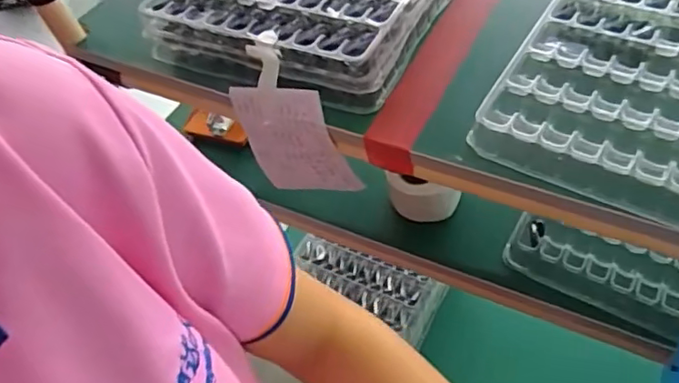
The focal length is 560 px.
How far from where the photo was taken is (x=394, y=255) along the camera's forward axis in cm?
62.6

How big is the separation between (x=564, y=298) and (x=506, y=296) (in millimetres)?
59

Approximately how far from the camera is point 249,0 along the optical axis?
55.5 cm

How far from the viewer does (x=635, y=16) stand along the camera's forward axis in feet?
1.607

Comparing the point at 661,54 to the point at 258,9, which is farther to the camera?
the point at 258,9

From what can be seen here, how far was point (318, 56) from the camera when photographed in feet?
1.618

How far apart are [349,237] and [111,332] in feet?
1.454

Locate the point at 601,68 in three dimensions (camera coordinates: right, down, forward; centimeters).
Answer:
(22.1, -10.3, 44.5)

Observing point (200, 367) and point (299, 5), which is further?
point (299, 5)

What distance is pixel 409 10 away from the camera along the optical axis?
20.53 inches

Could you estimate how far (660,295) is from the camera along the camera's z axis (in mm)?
516

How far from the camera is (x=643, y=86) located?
426 millimetres

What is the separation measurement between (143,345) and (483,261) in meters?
0.437

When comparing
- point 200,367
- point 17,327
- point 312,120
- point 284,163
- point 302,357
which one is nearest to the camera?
point 17,327

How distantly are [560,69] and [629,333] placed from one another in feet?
0.862

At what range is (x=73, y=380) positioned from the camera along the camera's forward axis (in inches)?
8.31

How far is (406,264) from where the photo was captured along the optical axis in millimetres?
625

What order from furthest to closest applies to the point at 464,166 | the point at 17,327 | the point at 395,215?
the point at 395,215 → the point at 464,166 → the point at 17,327

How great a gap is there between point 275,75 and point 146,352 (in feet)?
1.072

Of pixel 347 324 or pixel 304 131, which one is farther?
pixel 304 131

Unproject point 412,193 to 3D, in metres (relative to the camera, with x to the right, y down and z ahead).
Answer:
(0.079, 0.002, 0.599)

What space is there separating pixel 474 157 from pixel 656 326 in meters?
0.247

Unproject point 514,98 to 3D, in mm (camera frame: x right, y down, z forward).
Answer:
(147, -78, 454)
